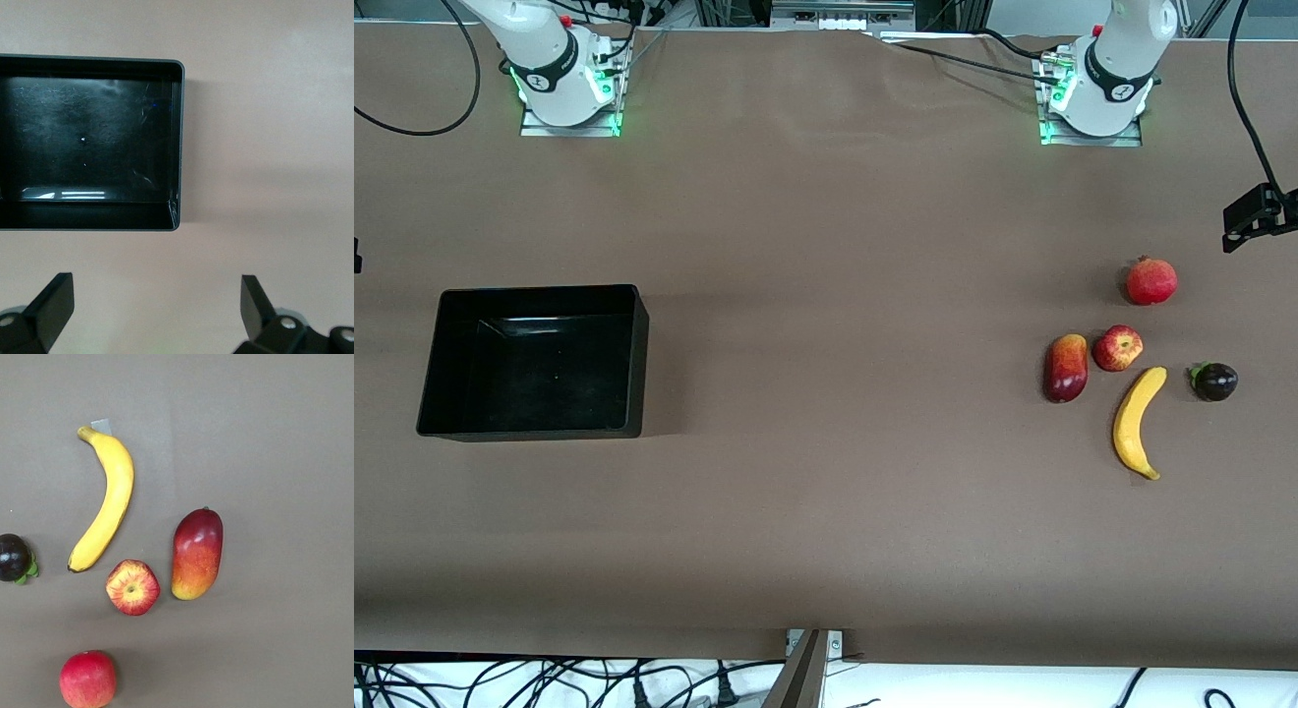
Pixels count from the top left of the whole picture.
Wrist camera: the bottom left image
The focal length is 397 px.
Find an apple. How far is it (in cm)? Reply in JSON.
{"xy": [133, 587], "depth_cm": 49.7}
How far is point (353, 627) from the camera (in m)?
0.563
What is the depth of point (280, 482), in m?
0.533
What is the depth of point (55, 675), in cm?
57.7
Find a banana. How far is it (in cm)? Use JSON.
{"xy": [106, 501], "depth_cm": 50.8}
